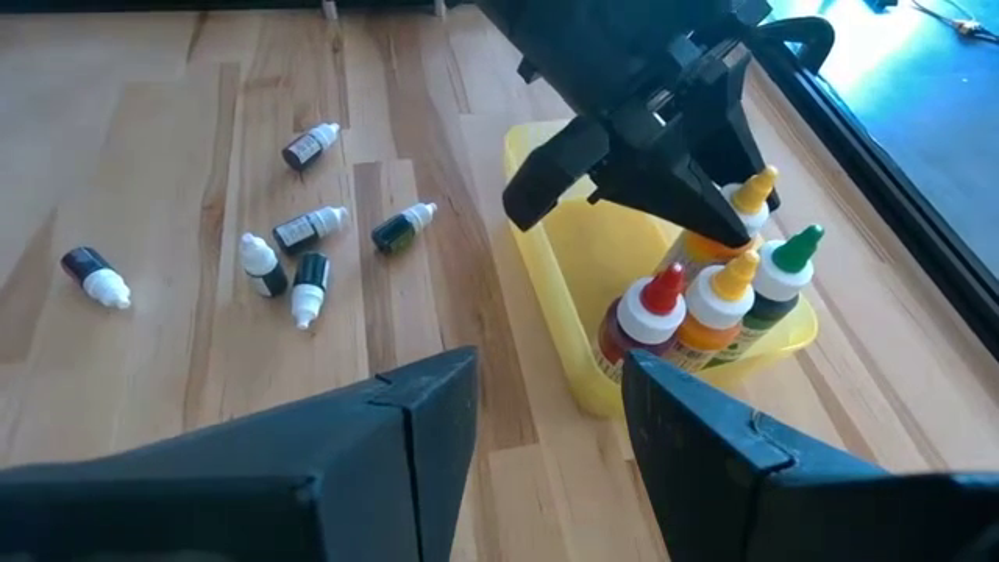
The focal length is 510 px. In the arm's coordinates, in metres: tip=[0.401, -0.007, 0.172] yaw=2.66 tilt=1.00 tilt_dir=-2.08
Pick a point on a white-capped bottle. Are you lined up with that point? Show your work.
White-capped bottle: pixel (258, 258)
Going straight down, the gripper lands at: (514, 531)
Offset right in the image ≈ -0.149 m
Offset up in the image ≈ 0.134 m
Image right, in the arm's axes = (cos(yaw), sin(yaw)) = (cos(2.66), sin(2.66)) = (-0.886, 0.463)
Image up, in the arm's axes = (-sin(yaw), cos(yaw)) = (-0.463, -0.886)
Move = offset right * image right + offset up * image up = -0.149 * (-0.886, 0.463) + 0.134 * (-0.463, -0.886) = (0.070, -0.188) m
Target = tip + move = (0.401, -0.007) + (0.070, -0.188) = (0.471, -0.195) m
Length of the move = sqrt(0.070^2 + (-0.188)^2) = 0.201 m
Lined up (within 0.02 m)? 0.201 >= 0.02, so no
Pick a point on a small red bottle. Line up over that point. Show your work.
Small red bottle: pixel (643, 319)
Going straight down, the gripper lands at: (514, 531)
Offset right in the image ≈ 0.053 m
Offset up in the image ≈ 0.069 m
Image right, in the arm's axes = (cos(yaw), sin(yaw)) = (cos(2.66), sin(2.66)) = (-0.886, 0.463)
Image up, in the arm's axes = (-sin(yaw), cos(yaw)) = (-0.463, -0.886)
Move = offset right * image right + offset up * image up = 0.053 * (-0.886, 0.463) + 0.069 * (-0.463, -0.886) = (-0.079, -0.037) m
Target = tip + move = (0.401, -0.007) + (-0.079, -0.037) = (0.322, -0.044) m
Length of the move = sqrt((-0.079)^2 + (-0.037)^2) = 0.087 m
Lined up already (within 0.02 m)? 0.087 >= 0.02, so no
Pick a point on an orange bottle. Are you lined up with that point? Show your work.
Orange bottle: pixel (720, 294)
Going straight down, the gripper lands at: (514, 531)
Offset right in the image ≈ 0.088 m
Offset up in the image ≈ 0.081 m
Image right, in the arm's axes = (cos(yaw), sin(yaw)) = (cos(2.66), sin(2.66)) = (-0.886, 0.463)
Image up, in the arm's axes = (-sin(yaw), cos(yaw)) = (-0.463, -0.886)
Move = offset right * image right + offset up * image up = 0.088 * (-0.886, 0.463) + 0.081 * (-0.463, -0.886) = (-0.115, -0.031) m
Target = tip + move = (0.401, -0.007) + (-0.115, -0.031) = (0.286, -0.038) m
Length of the move = sqrt((-0.115)^2 + (-0.031)^2) = 0.119 m
Lined up (within 0.02 m)? 0.119 >= 0.02, so no
